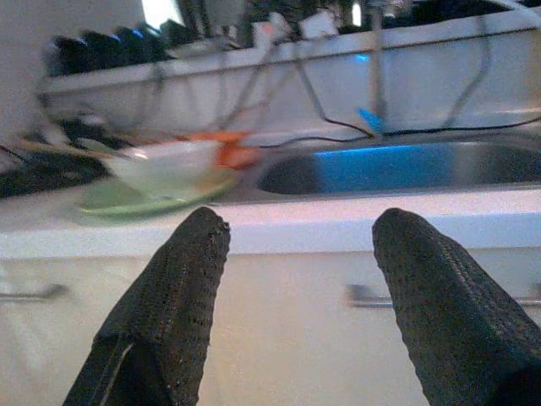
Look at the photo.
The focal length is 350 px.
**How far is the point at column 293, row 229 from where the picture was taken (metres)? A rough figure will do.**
About 0.36 m.

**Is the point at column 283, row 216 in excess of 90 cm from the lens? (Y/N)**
N

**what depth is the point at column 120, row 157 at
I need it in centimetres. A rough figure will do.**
The point at column 120, row 157 sits about 43 cm away.

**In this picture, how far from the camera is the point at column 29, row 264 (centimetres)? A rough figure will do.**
Somewhere near 45 cm.

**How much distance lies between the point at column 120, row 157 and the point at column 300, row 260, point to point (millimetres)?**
Best guess: 255 mm.

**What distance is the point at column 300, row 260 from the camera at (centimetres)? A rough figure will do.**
It's about 37 cm away.

